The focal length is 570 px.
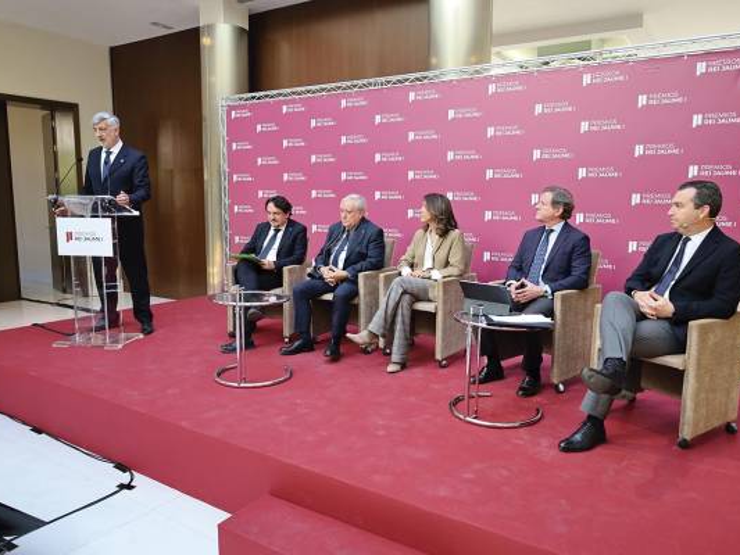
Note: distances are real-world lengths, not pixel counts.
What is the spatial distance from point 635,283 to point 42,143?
7.55 meters

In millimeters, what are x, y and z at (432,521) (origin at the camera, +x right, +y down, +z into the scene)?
(202, 785, 1841)

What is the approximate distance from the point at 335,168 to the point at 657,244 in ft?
9.81

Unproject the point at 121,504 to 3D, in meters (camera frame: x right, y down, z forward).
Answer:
(-1.04, 0.95, 2.40)

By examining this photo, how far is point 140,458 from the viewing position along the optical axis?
2.73 metres

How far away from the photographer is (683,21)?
6519 mm

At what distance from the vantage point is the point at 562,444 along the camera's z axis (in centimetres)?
233

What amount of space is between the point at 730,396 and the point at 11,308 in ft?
22.8

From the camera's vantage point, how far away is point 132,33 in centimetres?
678

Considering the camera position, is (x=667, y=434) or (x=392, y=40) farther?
(x=392, y=40)

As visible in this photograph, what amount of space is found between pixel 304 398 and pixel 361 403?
30cm

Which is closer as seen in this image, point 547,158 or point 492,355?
point 492,355

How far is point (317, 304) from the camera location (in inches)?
156

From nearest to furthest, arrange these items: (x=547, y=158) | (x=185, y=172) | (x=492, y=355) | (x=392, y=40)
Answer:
(x=492, y=355) < (x=547, y=158) < (x=392, y=40) < (x=185, y=172)

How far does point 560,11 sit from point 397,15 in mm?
2091

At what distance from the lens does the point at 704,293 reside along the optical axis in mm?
2519

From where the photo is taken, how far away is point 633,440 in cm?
245

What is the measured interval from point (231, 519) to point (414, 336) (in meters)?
2.12

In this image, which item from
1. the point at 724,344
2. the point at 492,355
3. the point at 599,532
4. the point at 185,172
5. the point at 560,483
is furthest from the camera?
the point at 185,172

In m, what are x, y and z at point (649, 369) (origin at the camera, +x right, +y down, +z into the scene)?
(1.30, 0.43, 2.64)

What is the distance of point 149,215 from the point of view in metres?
7.21

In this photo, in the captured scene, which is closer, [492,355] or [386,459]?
[386,459]

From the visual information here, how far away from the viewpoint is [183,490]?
2.53 meters
